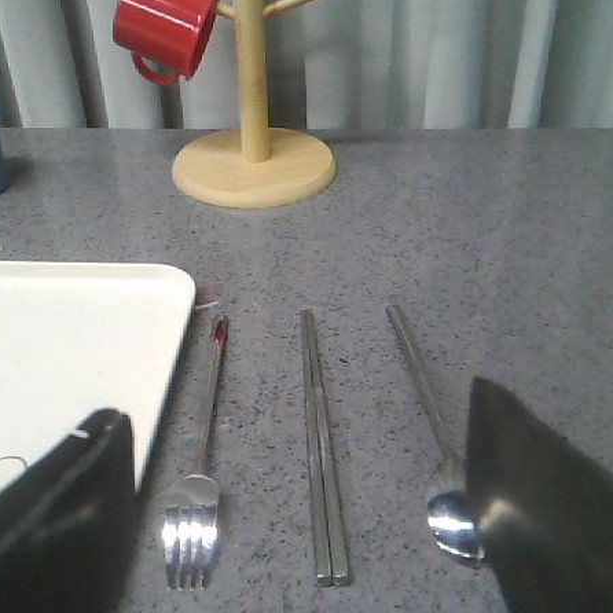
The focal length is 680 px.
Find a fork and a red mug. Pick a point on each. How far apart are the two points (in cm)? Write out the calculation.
Fork: at (190, 531), depth ≈ 30.7 cm
Red mug: at (165, 15), depth ≈ 52.3 cm
Gap across the image ≈ 31.6 cm
Depth gap = 52.3 − 30.7 = 21.6 cm
Distance = √(gap across the image² + depth gap²) = √(31.6² + 21.6²) = 38.3 cm
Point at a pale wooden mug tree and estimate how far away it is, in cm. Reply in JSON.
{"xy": [257, 165], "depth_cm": 60.3}
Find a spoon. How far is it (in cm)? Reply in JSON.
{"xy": [450, 520], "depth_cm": 31.4}
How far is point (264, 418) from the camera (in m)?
0.370
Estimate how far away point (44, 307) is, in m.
0.452
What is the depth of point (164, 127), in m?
0.738
